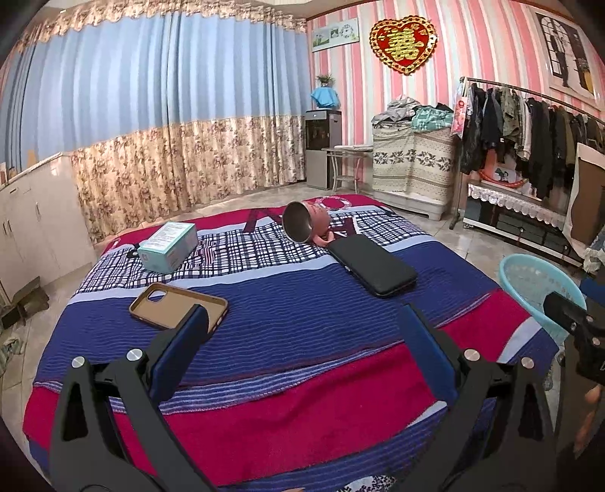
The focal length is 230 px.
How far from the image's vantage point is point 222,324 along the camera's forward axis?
260 mm

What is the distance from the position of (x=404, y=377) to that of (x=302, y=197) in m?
2.50

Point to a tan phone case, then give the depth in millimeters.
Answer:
(177, 304), 289 millimeters

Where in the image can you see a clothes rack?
[529, 121]

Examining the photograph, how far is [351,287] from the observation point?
0.32 m

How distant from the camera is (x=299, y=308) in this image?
286mm

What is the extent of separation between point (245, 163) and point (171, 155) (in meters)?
0.90

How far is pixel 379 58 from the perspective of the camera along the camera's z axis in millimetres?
1990

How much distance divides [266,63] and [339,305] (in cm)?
303.2

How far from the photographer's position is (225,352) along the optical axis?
223 millimetres

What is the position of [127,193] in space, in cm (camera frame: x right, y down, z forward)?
(-167.8, -45.6, 175.5)

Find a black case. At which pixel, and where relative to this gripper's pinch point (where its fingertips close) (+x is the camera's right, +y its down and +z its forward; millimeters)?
(373, 268), offset (105, 6, 204)

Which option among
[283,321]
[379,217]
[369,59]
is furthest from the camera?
[369,59]

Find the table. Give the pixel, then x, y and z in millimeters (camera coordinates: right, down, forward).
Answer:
[287, 382], at (-14, 132, 188)

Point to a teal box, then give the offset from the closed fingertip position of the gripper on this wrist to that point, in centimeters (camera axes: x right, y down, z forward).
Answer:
[168,246], offset (-22.5, -2.5, 21.7)

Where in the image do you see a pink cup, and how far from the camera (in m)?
(302, 224), 0.431 m

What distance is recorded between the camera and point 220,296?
1.012ft

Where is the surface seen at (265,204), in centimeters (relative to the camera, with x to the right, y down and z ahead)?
(-38.9, -38.3, 241.5)

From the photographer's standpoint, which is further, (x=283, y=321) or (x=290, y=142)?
(x=290, y=142)

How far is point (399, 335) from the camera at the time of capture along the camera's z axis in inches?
9.19

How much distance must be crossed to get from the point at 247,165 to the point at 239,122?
21.19 inches

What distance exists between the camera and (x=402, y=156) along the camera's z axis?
1.90 metres

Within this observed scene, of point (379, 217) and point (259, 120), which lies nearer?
point (379, 217)
